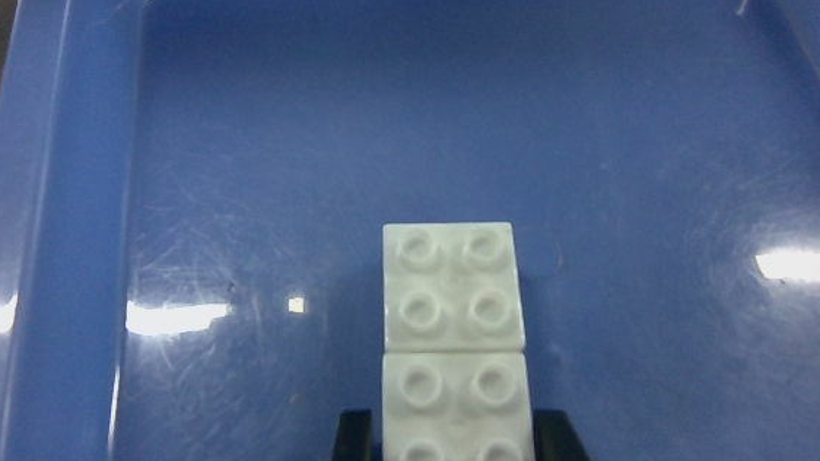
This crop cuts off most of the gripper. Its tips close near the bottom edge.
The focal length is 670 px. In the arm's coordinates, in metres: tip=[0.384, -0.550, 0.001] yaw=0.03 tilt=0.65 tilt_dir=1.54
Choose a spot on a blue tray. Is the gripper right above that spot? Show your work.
Blue tray: at (275, 57)
Spot straight below the gripper: (454, 456)
Offset right in the image ≈ -0.052 m
Offset up in the image ≈ 0.123 m
Image right, in the arm's axes = (cos(yaw), sin(yaw)) = (cos(0.03), sin(0.03)) = (1.000, 0.030)
Image up, in the arm's axes = (-sin(yaw), cos(yaw)) = (-0.030, 1.000)
Move = offset right × image right + offset up × image up = -0.052 × (1.000, 0.030) + 0.123 × (-0.030, 1.000) = (-0.056, 0.121) m
New position = tip + move = (0.384, -0.550) + (-0.056, 0.121) = (0.328, -0.429) m
Length of the move = √((-0.056)² + 0.121²) = 0.133 m
Lined up (within 0.02 m)? 0.133 ≥ 0.02, so no
